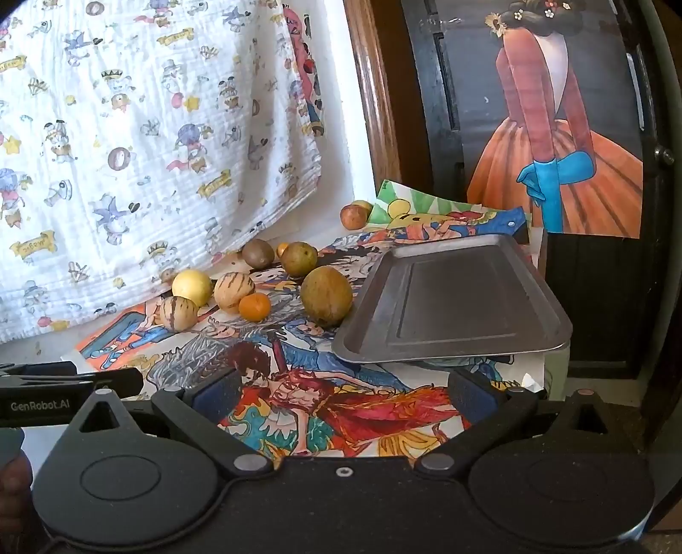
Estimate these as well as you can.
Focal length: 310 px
distance camera the tray at pixel (460, 303)
Give it in inches. No need to be exact. Number only.
=> 12
Camera-to-spot at pixel (245, 58) range in inches? No need to be exact. Number only.
=> 17
Can you tell how far the spot at pixel (570, 243) is from the camera in inches? No need to be exact. Number only.
=> 30
How far off is the spot at pixel (473, 385) from the spot at pixel (570, 243) in inches? No need to be exact. Number only.
=> 36
